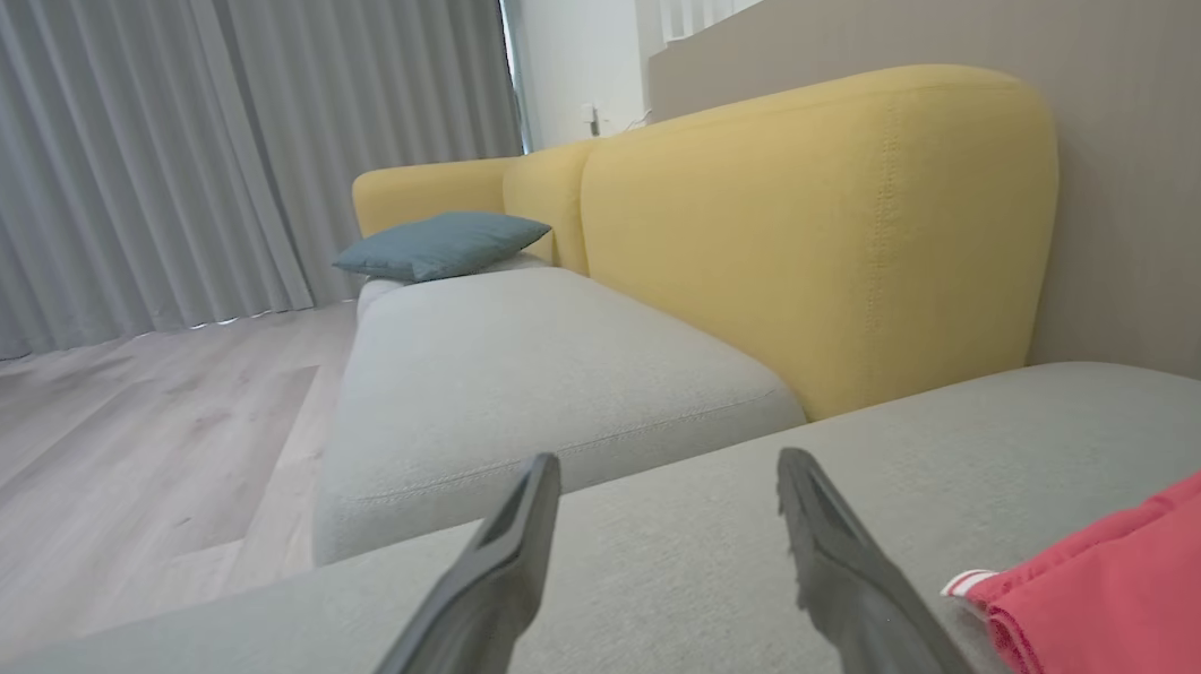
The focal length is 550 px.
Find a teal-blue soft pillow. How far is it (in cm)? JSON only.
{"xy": [442, 247], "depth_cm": 150.7}
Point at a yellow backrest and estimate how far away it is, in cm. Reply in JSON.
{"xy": [818, 216], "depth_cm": 64.2}
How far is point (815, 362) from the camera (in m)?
0.708
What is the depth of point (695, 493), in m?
0.393
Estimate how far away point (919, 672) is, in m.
0.062
